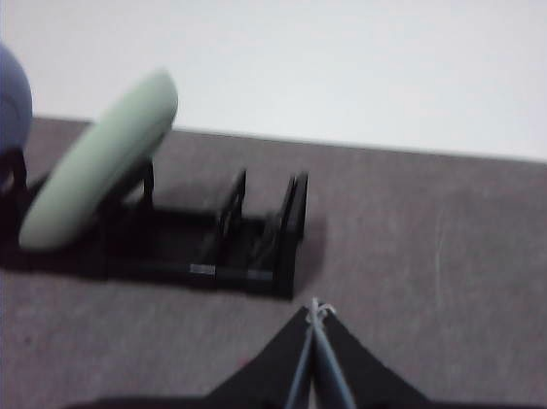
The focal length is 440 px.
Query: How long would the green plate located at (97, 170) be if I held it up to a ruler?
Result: Tip to tip, the green plate located at (97, 170) measures about 0.182 meters.
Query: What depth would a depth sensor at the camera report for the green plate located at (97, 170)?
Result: Looking through the camera, the green plate located at (97, 170) is about 0.321 meters away.
